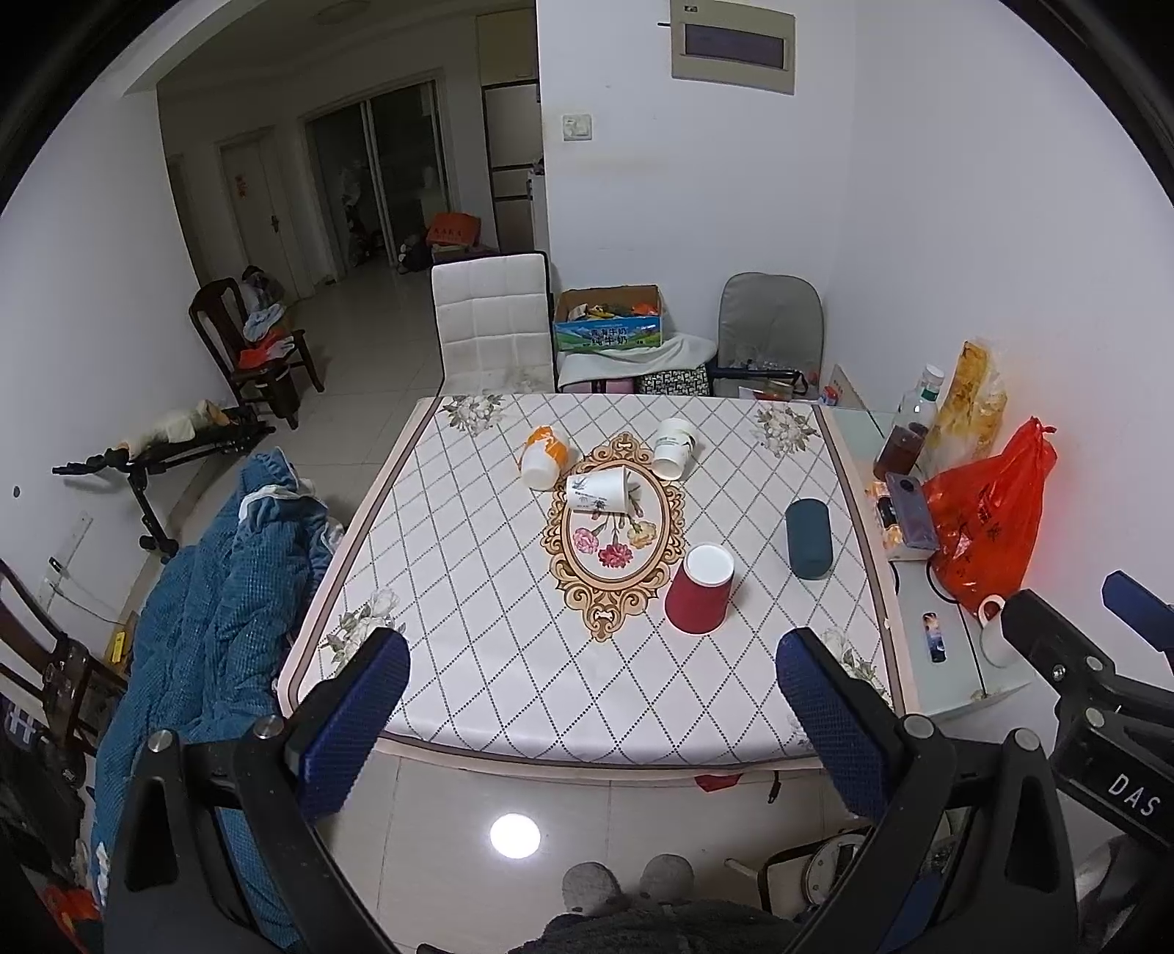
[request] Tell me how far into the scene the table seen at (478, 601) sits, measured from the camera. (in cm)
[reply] 60.9 centimetres
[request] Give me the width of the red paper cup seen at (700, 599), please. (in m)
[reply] 0.075 metres
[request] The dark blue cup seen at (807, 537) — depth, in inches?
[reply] 23.4 inches
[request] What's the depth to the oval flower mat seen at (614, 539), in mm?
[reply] 678 millimetres
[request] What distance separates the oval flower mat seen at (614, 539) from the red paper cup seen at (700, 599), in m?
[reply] 0.198 metres
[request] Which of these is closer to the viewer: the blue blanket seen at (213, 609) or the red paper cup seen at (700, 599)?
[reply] the red paper cup
